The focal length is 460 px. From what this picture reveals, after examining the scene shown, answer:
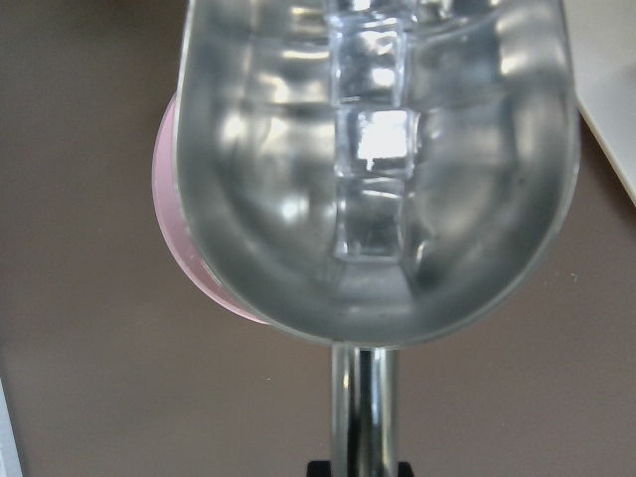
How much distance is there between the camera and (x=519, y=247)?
109 millimetres

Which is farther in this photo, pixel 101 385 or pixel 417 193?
pixel 101 385

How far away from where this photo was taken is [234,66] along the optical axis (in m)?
0.122

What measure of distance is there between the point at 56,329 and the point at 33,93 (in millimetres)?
225

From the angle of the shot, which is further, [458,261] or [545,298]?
[545,298]

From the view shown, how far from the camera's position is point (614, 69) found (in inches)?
13.27

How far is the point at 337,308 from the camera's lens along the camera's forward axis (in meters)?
0.111

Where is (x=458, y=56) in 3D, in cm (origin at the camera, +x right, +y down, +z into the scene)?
(3.9, -5.1, 12.9)

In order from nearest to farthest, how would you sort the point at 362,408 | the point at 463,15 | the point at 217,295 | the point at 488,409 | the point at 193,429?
the point at 362,408
the point at 463,15
the point at 217,295
the point at 488,409
the point at 193,429

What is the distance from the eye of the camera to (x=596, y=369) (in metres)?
0.310

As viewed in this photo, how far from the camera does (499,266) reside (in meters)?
0.108

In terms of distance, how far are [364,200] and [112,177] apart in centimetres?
34.8

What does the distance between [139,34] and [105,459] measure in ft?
1.212

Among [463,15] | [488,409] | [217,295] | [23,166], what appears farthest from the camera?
[23,166]

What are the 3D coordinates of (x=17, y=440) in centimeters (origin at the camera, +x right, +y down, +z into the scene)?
(-25.3, 17.1, 38.2)

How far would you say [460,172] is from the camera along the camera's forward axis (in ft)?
0.401

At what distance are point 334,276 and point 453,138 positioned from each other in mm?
51

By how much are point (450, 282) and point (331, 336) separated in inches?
1.23

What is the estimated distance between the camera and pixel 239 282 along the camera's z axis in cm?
11.3

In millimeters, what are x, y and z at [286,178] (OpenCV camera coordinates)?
(-9, -16, 124)

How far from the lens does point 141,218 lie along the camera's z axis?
39.4 cm

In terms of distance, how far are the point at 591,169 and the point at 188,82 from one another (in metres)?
0.314
